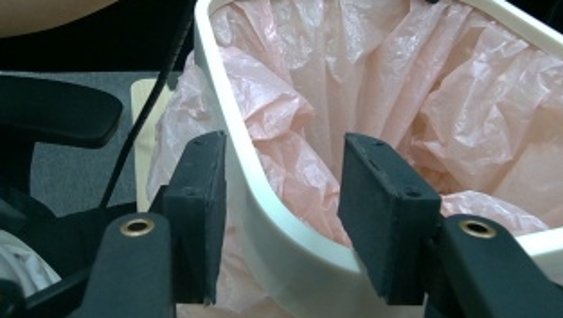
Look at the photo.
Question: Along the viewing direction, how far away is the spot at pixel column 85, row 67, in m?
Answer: 1.276

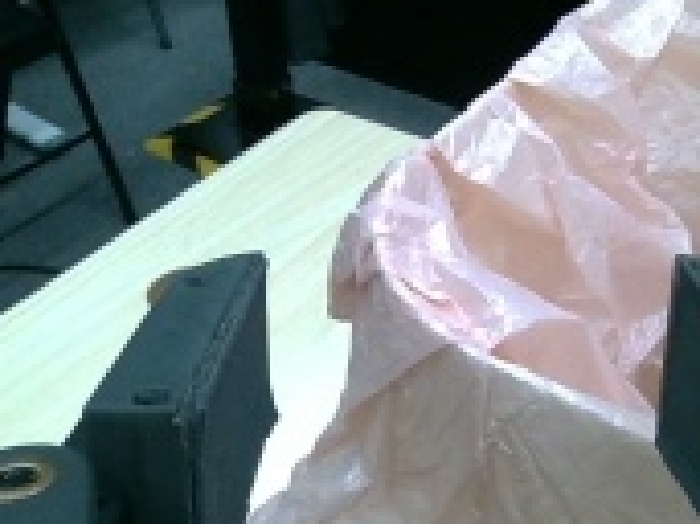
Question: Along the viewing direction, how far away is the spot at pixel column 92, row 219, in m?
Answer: 1.764

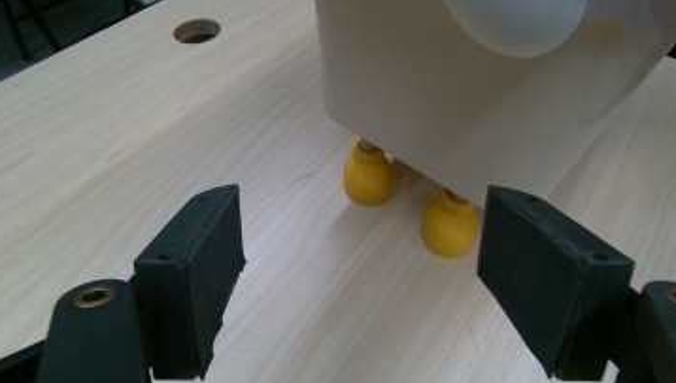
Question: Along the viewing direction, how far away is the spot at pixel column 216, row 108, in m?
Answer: 0.357

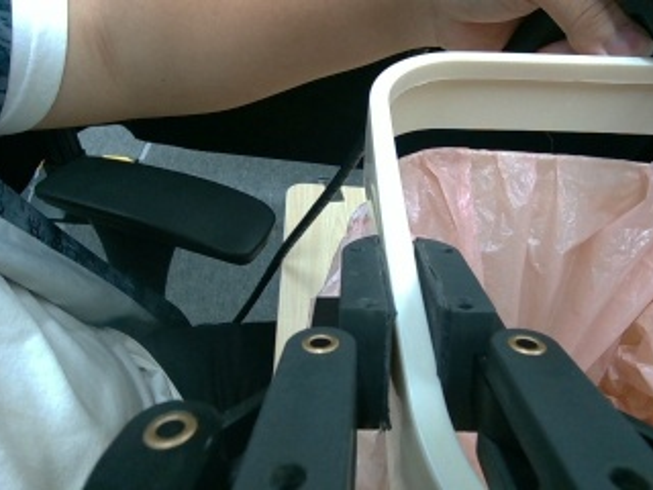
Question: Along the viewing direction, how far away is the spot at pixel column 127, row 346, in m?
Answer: 0.468

